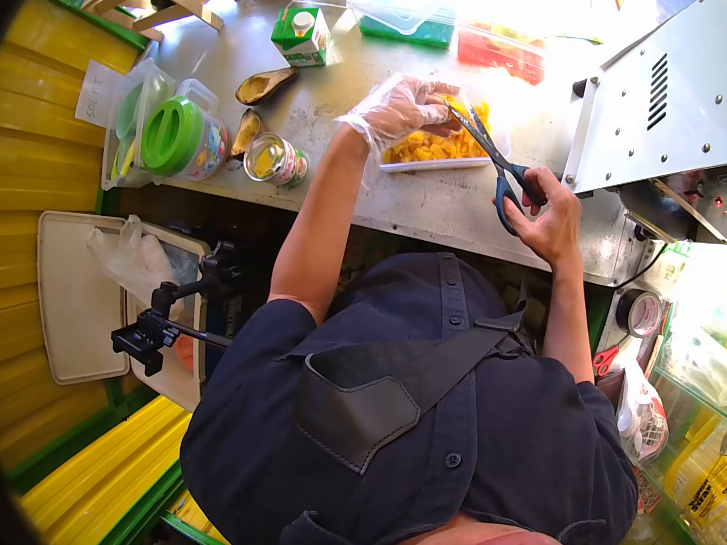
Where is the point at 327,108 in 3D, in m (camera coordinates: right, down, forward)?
(-0.076, -0.291, 0.497)

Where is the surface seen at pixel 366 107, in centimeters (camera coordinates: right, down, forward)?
(-0.3, -17.7, 30.0)

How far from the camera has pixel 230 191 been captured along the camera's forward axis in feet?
1.754

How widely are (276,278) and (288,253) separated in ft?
0.129

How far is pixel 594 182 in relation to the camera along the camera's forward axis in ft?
1.086

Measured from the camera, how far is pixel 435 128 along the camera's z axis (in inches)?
14.23

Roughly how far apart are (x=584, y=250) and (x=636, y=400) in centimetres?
34.3

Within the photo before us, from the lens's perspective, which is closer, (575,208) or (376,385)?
(376,385)

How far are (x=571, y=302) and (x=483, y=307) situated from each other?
0.127 m

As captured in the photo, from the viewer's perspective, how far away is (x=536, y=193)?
1.205 feet

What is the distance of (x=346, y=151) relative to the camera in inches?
12.36

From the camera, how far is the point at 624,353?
462 mm

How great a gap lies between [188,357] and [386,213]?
74.8 cm

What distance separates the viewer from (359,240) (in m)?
1.382

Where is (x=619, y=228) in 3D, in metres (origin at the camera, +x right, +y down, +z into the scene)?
(0.477, -0.078, 0.428)

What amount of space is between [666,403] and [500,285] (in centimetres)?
82.9

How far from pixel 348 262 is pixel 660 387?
1275 mm

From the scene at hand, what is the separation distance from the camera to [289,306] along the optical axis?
358 millimetres

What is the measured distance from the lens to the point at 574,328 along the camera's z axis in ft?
1.110
